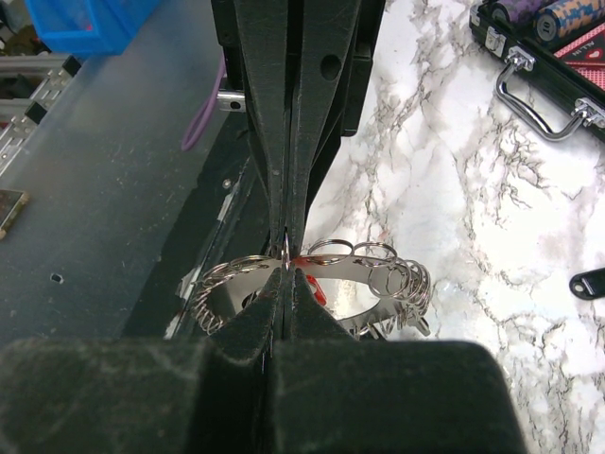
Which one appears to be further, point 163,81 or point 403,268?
point 163,81

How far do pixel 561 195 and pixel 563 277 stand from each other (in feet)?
0.268

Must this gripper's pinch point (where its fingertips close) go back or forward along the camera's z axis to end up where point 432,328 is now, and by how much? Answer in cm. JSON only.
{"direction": "forward", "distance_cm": 16.6}

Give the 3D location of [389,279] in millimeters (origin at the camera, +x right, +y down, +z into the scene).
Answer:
(41, 24, 178)

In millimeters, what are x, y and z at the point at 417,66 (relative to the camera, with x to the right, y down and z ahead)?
(141, -204, 464)

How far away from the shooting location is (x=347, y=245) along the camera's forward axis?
1.208 feet

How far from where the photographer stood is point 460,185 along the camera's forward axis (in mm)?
371

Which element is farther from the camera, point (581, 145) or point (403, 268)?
point (581, 145)

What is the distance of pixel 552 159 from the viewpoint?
35.7cm

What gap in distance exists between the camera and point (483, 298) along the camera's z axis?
0.315 metres

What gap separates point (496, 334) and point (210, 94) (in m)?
0.477

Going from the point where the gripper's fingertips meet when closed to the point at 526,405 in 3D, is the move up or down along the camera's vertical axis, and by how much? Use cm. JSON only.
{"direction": "down", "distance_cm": 11.1}

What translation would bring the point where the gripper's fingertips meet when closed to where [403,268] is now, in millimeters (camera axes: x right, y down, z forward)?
(52, -1, 27)

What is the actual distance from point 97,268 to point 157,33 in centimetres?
46.6

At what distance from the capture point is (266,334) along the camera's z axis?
8.5 cm

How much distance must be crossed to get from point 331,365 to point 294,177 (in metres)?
0.127

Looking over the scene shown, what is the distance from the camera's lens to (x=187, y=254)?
420 millimetres

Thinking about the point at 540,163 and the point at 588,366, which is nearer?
the point at 588,366

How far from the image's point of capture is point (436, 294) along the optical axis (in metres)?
0.328

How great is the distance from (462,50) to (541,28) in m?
0.083

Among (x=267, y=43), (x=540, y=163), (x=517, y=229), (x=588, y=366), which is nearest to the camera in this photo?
(x=267, y=43)

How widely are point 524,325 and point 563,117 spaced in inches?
8.81

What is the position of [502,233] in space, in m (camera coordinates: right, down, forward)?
(0.180, 0.004, 0.337)

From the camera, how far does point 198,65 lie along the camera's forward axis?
0.588 m

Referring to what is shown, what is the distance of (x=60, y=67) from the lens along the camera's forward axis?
684 millimetres

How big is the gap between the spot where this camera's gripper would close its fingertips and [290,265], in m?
0.019

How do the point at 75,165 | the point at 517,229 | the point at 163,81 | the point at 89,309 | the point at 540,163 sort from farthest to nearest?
the point at 163,81, the point at 75,165, the point at 89,309, the point at 540,163, the point at 517,229
